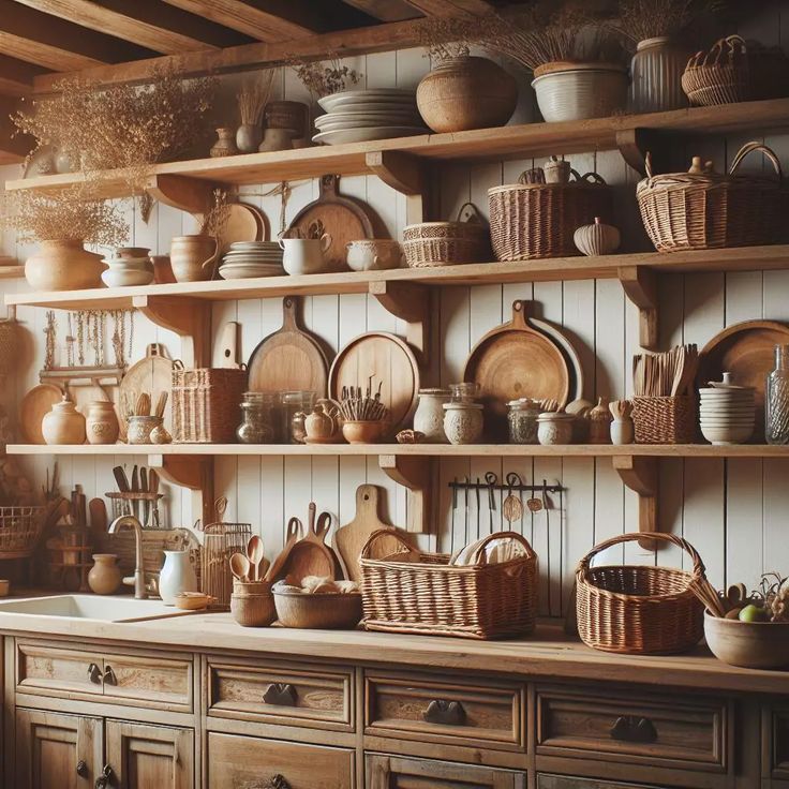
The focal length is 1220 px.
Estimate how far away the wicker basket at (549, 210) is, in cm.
337.5
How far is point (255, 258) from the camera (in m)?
3.850
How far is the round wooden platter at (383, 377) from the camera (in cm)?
383.4
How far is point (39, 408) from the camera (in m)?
4.527
